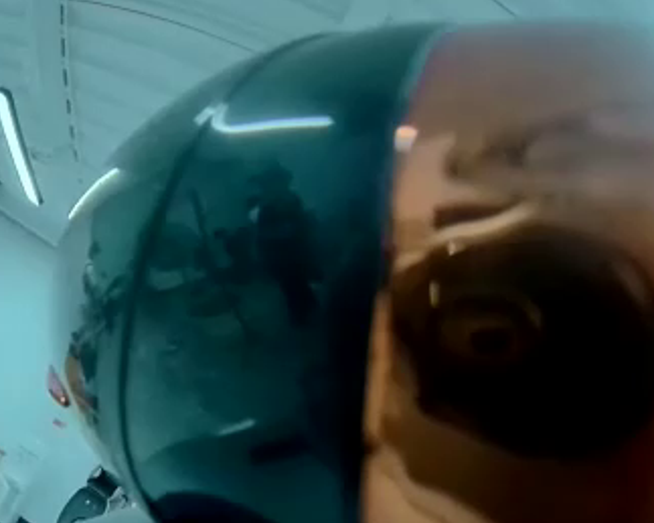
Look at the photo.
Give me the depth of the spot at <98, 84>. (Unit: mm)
1713 millimeters
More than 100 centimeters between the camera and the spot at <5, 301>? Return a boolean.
true
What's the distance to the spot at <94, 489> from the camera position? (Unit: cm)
141.4 centimeters
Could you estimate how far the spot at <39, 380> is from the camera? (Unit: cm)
211.8 centimeters
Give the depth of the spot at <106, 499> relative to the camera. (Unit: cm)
141.1 centimeters
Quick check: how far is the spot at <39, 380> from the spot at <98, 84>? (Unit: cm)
272.6 centimeters
